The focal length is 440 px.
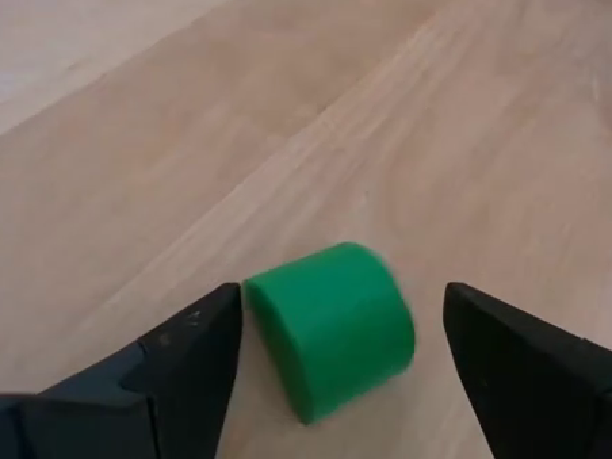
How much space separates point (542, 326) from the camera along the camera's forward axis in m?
0.080

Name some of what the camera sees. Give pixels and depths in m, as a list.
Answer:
- block [333,328]: 0.096 m

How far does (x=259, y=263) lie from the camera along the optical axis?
0.115 m

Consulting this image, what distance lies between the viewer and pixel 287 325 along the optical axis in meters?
0.094

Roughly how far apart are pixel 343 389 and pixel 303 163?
0.210 feet

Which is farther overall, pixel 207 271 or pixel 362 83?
pixel 362 83

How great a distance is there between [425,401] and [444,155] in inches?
3.14

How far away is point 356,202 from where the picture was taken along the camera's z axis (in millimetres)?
131

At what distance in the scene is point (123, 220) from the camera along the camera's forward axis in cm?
10.6

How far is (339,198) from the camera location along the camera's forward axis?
13.0 cm

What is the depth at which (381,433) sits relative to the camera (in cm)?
11.1

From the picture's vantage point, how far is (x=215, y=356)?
8.4 cm

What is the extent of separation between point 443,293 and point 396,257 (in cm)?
1.8

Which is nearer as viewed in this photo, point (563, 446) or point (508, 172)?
point (563, 446)

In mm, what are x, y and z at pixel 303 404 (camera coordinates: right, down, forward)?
(0, 40, 99)

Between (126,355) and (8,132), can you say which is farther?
(8,132)

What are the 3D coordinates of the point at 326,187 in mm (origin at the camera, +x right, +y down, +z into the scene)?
(6, -12, 129)

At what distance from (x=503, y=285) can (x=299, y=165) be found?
0.075 meters
